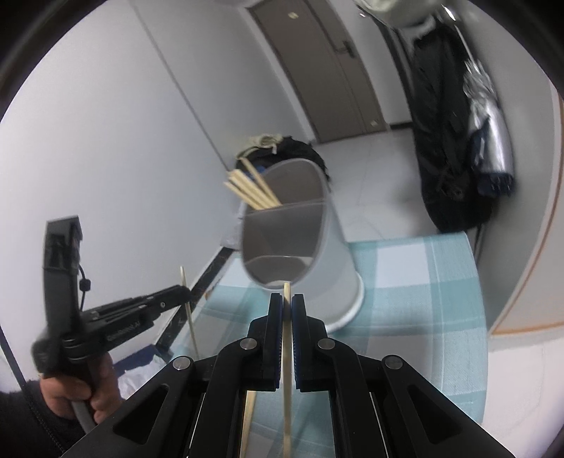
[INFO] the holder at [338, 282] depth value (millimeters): 211
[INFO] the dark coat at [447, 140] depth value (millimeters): 275
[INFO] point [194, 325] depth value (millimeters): 351
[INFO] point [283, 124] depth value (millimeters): 1966
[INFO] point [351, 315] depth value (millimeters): 238
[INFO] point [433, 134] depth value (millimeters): 288
